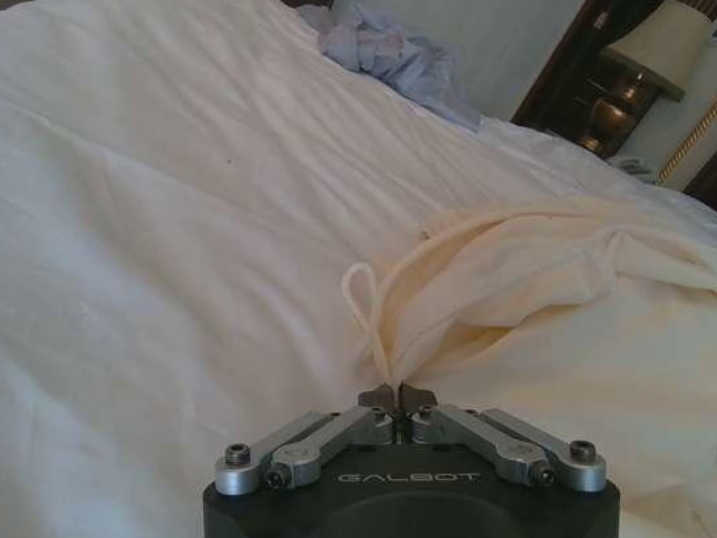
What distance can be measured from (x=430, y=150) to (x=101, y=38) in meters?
0.41

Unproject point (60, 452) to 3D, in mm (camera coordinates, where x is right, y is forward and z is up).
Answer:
(-88, 152, -54)

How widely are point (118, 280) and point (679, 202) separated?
2.05 m

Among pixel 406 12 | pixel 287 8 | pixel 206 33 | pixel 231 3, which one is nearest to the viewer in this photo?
pixel 206 33

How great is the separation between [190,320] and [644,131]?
2.93 m

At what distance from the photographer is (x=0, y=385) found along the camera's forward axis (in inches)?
6.19

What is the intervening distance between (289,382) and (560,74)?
3866 mm

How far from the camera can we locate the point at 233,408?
0.631ft

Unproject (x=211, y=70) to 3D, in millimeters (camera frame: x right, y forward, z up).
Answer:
(-145, 516, 197)

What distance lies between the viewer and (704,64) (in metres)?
2.41

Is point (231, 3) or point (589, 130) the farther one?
point (589, 130)

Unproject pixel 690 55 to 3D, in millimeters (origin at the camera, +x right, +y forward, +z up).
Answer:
(1462, 2261, 940)

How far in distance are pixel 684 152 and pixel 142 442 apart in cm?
275.2

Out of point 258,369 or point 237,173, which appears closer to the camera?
point 258,369

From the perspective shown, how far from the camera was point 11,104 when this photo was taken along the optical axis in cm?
26.4

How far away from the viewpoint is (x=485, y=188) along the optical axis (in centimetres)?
70.9

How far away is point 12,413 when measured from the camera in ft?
0.50

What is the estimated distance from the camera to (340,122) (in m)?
0.58

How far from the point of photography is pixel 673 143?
2427 millimetres

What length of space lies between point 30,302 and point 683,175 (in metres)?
2.69

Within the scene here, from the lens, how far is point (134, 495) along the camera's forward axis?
6.01 inches

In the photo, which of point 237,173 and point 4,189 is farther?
point 237,173

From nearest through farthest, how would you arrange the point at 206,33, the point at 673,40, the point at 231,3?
the point at 206,33
the point at 231,3
the point at 673,40
